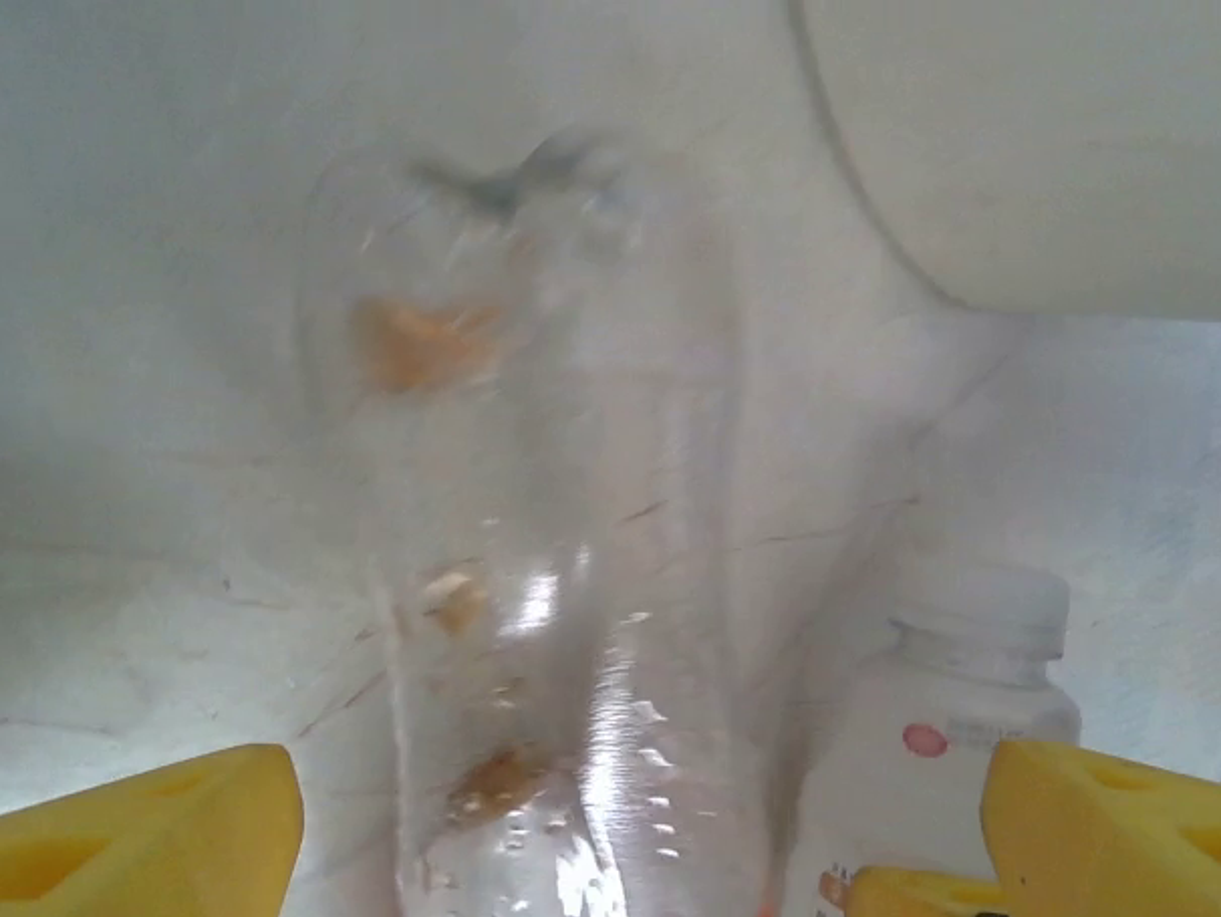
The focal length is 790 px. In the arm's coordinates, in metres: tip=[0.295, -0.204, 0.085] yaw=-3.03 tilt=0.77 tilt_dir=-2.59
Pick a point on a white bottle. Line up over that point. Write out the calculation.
White bottle: at (958, 706)
Where the gripper would land: (396, 643)
Gap right in the picture ≈ 0.092 m
Gap up in the picture ≈ -0.020 m
Picture right, in the arm's axes = (cos(yaw), sin(yaw)) = (cos(-3.03), sin(-3.03)) = (-0.994, -0.111)
Picture up, in the arm's axes = (-sin(yaw), cos(yaw)) = (0.111, -0.994)
Move = gap right × picture right + gap up × picture up = 0.092 × (-0.994, -0.111) + (-0.020) × (0.111, -0.994) = (-0.094, 0.010) m
New position = tip + move = (0.295, -0.204) + (-0.094, 0.010) = (0.201, -0.194) m
Distance to move = √((-0.094)² + 0.010²) = 0.095 m
Lined up before moving (within 0.02 m)? 0.095 ≥ 0.02, so no
